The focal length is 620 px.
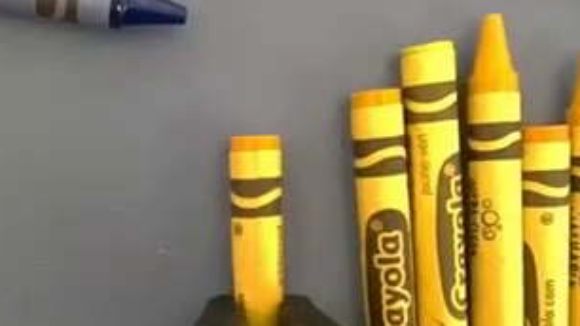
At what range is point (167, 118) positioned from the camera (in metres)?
0.104

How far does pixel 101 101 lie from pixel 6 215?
25 millimetres

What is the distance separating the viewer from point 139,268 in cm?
10.3

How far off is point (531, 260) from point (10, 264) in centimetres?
9.1

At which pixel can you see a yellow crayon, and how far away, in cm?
(256, 215), 10.2 cm

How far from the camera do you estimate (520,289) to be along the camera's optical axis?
11.2cm

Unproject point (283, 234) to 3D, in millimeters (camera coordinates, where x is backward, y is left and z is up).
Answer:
(-110, 1, -13)

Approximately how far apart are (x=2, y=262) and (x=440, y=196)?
0.246ft

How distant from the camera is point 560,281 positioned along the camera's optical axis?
0.114 m

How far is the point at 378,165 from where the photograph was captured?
4.19 inches

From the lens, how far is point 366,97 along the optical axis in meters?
0.106

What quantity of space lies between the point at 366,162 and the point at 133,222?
4.1cm

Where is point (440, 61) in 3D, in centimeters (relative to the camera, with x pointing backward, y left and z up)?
(-10.8, -2.4, 1.6)

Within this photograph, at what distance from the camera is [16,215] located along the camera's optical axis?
99mm

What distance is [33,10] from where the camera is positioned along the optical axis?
95 millimetres
